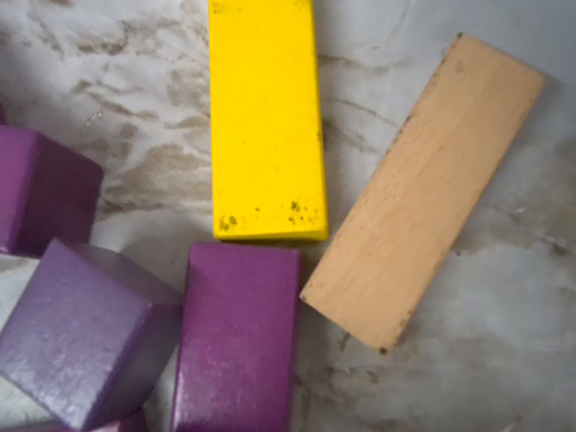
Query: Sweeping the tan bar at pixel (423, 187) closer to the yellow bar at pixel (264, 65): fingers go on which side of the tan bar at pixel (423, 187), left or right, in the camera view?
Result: right
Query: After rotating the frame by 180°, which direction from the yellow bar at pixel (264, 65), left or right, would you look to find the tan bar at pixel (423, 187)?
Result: left
